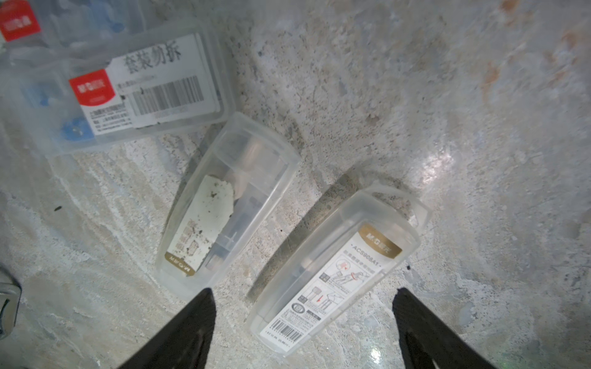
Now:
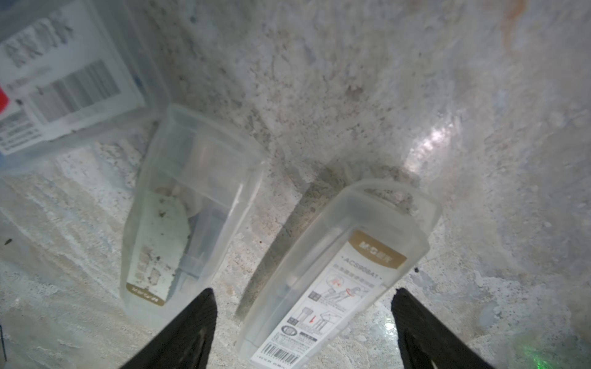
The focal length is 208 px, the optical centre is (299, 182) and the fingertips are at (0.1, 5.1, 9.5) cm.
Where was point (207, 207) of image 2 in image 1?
[246, 194]
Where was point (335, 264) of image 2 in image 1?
[345, 250]
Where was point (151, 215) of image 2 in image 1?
[204, 195]
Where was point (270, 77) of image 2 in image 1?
[311, 100]
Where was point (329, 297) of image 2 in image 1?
[336, 279]
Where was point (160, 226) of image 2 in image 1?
[209, 205]
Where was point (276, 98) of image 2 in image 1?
[313, 116]
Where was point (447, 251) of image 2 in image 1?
[434, 253]
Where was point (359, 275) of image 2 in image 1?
[363, 262]
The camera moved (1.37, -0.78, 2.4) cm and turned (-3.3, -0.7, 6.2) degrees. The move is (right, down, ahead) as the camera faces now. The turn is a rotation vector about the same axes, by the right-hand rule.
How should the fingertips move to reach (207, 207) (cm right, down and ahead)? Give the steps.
In image 1: (246, 194)
Lens distortion: small
With the camera's turn undone = (246, 194) rotated by (3.3, 0.7, -6.2) degrees = (250, 187)
Shift in x = 250 − 207 = 43 px
Pixels from centre = 250 − 299 = -49 px
Depth = (focal length × move right − pixels from centre × move ahead) / shift = (208 × 1.37 − (-49) × 2.4) / 43 = (284.96 − (-117.6)) / 43 = 402.56 / 43 = 9.4 cm
Right of the camera = (x − centre x) × depth / focal length = (207 − 299) × 9.4 / 208 = -4.2 cm
Down from the camera = (y − centre y) × depth / focal length = (207 − 182) × 9.4 / 208 = 1.1 cm
Offset = (right, down, depth) − fingertips = (-4.2, 1.1, 9.4) − (0.1, 5.1, 9.5) = (-4.3, -4.0, -0.1) cm
Between the fingers? no
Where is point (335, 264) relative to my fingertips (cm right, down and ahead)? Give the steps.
In image 1: (345, 250)
Lens distortion: small
With the camera's turn undone = (345, 250) rotated by (3.3, 0.7, -6.2) degrees = (353, 232)
Shift in y = 232 − 264 = -32 px
Pixels from centre = 232 − 182 = 50 px
Depth = (focal length × move down − pixels from centre × move ahead) / shift = (208 × (-0.78) − 50 × 2.4) / (-32) = (-162.24 − 120) / (-32) = -282.24 / (-32) = 8.8 cm
Right of the camera ≈ 1.5 cm
Down from the camera ≈ 3.2 cm
Offset = (right, down, depth) − fingertips = (1.5, 3.2, 8.8) − (0.1, 5.1, 9.5) = (1.4, -1.9, -0.7) cm
Between the fingers? no
